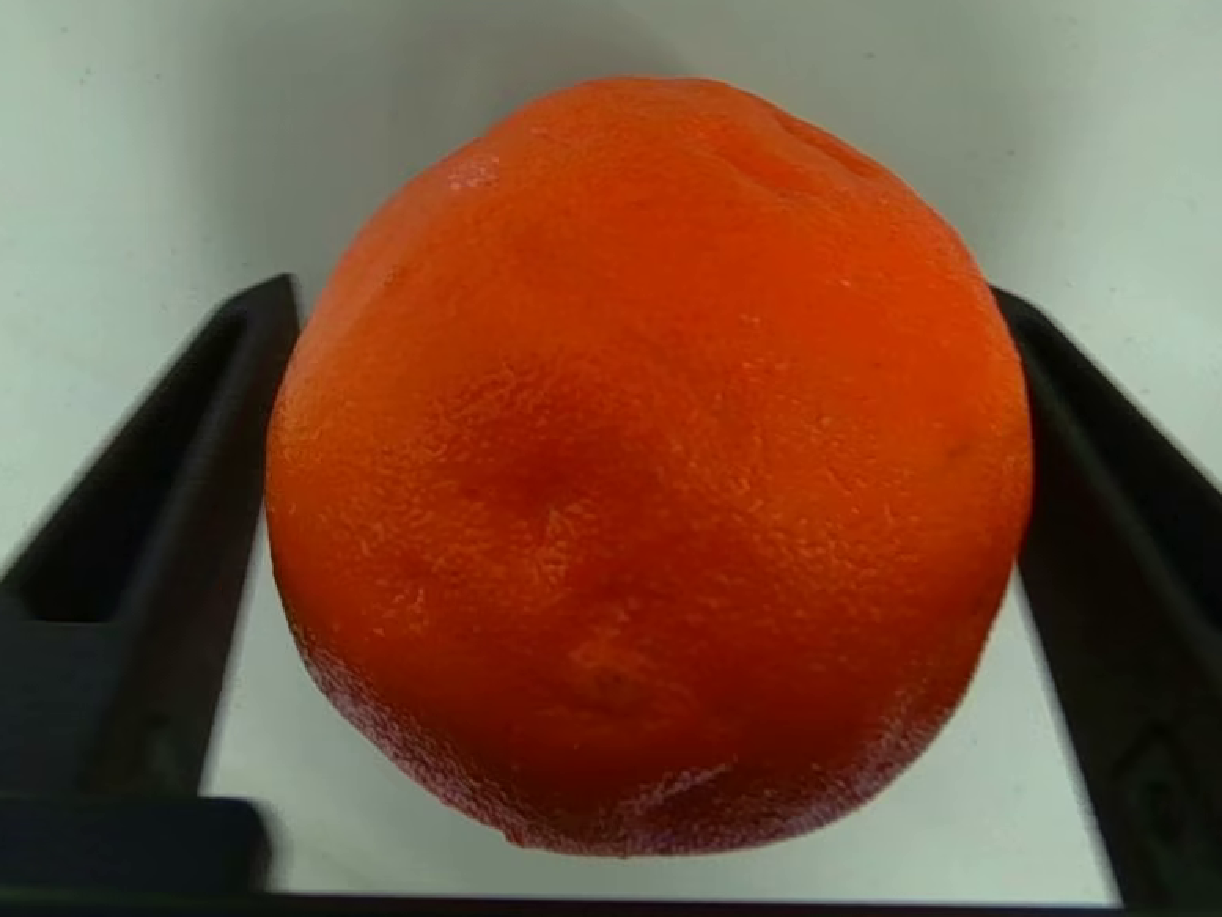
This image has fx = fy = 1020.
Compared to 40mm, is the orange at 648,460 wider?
yes
